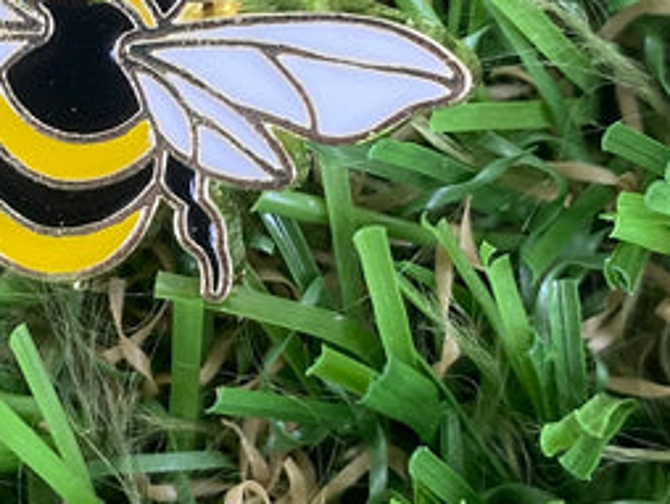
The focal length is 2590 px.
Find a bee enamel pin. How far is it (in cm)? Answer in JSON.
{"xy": [85, 67], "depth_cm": 12.2}
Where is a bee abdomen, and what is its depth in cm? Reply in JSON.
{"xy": [48, 209], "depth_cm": 12.1}
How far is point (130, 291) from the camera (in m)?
0.125
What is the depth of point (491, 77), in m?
0.125
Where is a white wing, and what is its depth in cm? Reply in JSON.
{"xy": [283, 85], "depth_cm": 12.0}
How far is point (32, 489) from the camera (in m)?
0.120
